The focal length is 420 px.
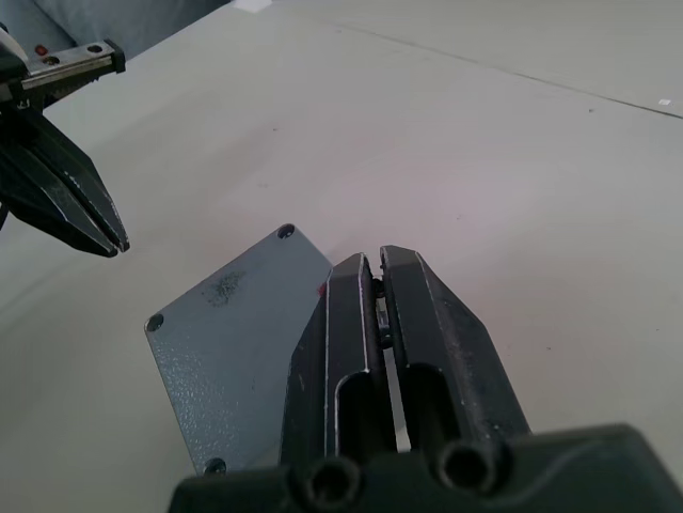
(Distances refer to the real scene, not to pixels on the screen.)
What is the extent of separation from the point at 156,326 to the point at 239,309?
0.108 ft

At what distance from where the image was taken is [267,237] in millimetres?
163

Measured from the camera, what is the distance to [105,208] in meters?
0.154

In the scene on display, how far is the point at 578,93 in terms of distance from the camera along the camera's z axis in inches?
10.62

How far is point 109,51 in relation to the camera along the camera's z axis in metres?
0.182

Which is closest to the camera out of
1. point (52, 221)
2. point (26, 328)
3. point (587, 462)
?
point (587, 462)

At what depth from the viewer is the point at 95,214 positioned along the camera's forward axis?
0.150m

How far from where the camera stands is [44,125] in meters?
0.161

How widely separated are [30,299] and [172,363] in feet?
0.703

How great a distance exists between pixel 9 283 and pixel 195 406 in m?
0.260

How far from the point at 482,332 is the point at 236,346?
0.096m

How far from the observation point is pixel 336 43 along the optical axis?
407 mm

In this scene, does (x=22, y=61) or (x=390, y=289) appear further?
(x=22, y=61)

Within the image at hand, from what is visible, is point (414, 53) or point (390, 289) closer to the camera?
point (390, 289)

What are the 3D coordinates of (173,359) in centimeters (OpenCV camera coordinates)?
(-5.8, 3.6, 14.2)

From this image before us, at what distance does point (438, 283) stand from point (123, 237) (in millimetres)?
126

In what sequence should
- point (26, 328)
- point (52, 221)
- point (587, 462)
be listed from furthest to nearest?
1. point (26, 328)
2. point (52, 221)
3. point (587, 462)

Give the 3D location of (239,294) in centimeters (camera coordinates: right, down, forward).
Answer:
(-3.7, 1.5, 15.1)

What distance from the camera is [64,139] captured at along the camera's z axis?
16.4 centimetres

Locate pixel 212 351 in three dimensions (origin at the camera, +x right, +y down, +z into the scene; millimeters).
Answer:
(-44, 33, 142)

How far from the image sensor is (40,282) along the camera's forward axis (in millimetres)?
294
